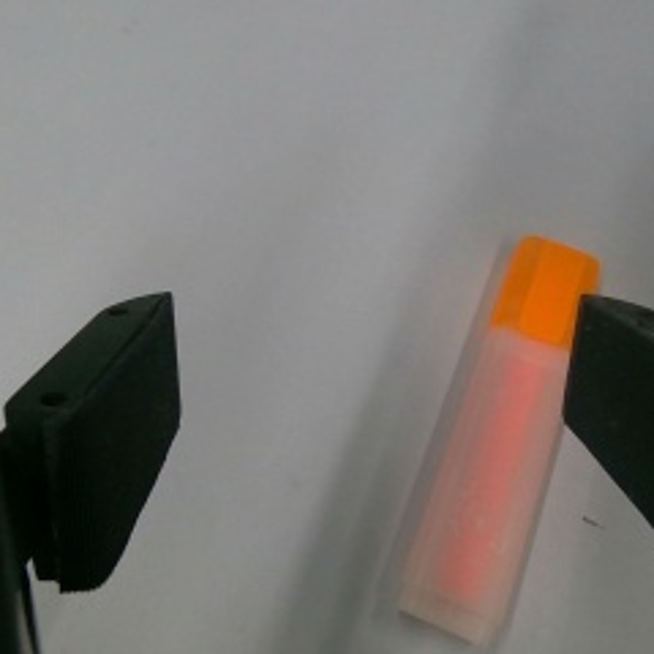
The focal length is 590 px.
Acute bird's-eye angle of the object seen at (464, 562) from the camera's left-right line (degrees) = 69
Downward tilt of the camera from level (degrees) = 66
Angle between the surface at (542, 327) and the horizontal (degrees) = 4
